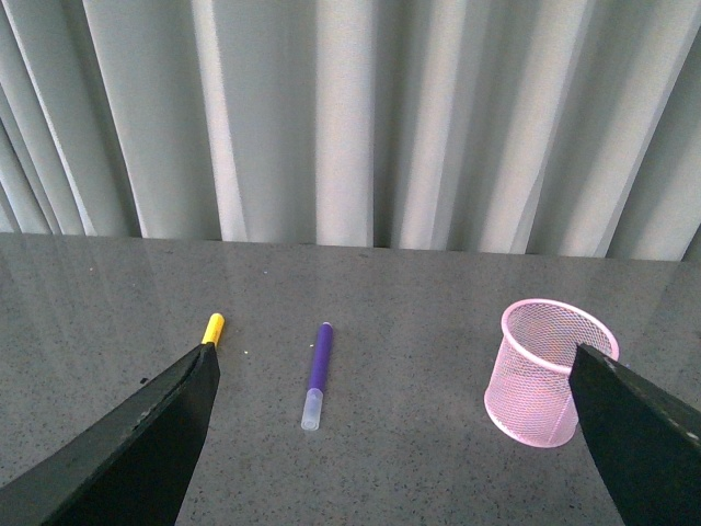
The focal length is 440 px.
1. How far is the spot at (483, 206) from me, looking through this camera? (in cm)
65.2
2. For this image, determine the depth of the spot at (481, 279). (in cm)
60.3
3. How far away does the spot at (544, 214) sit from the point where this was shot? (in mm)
668
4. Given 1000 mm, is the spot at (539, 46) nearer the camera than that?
Yes.
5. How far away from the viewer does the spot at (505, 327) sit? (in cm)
36.0
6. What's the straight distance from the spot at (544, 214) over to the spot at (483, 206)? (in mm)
101
